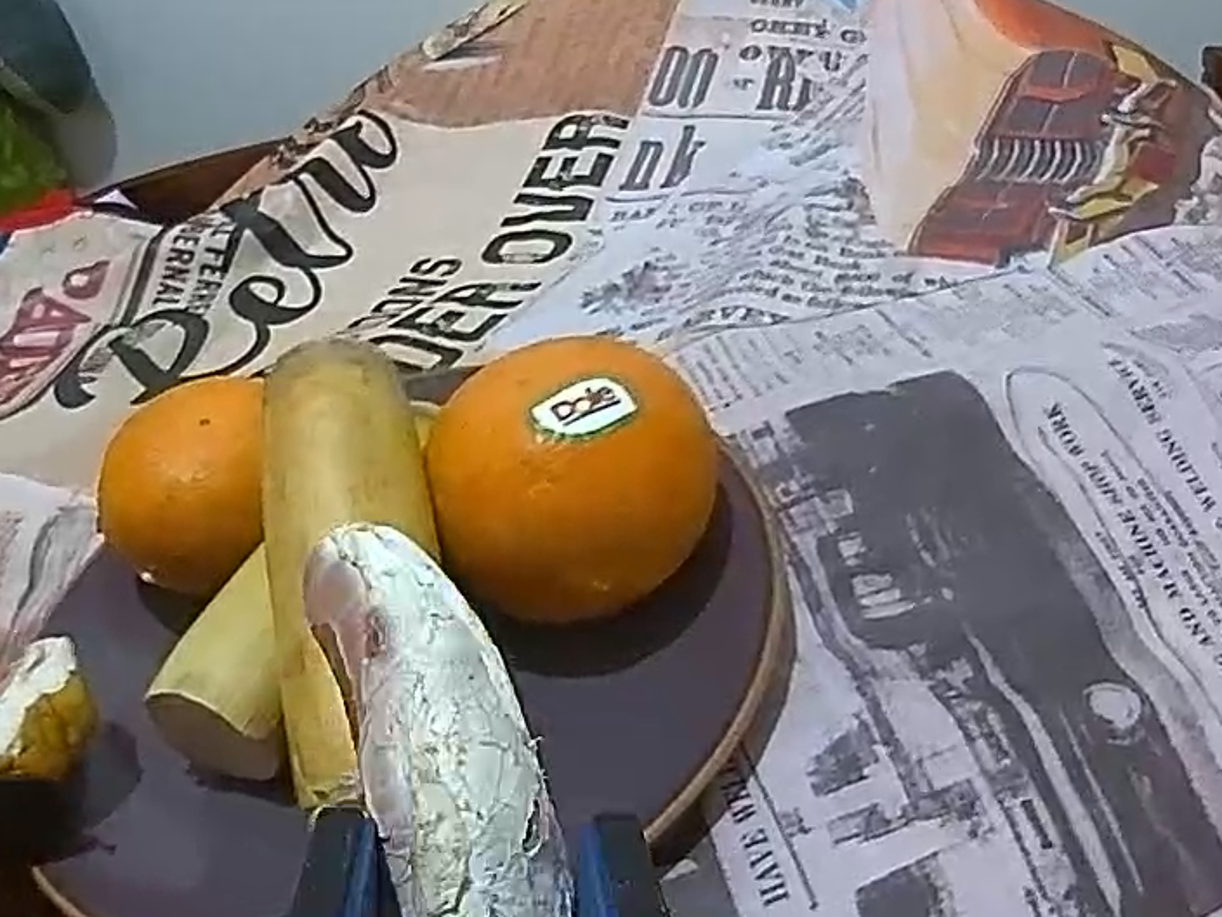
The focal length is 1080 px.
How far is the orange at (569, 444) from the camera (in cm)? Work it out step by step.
Physical span ~ 6.0 cm
Edges: (556, 341), (592, 617)
Span in pixels = sqrt((592 - 556)**2 + (617 - 341)**2) = 278 px
Depth = focal length * physical span / span in pixels = 1080 * 6.0 / 278 = 23.3 cm
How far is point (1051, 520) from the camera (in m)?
0.23
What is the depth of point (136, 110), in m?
1.61
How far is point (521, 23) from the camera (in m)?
0.58
